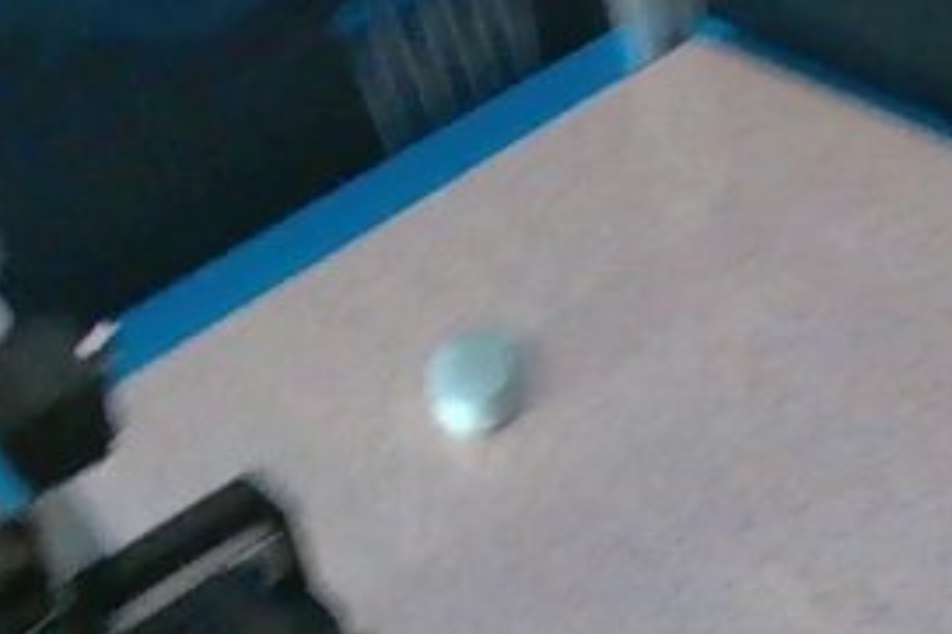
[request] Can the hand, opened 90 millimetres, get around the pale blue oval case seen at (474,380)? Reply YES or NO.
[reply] YES.
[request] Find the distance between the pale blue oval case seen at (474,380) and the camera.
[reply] Somewhere near 67.4 centimetres.
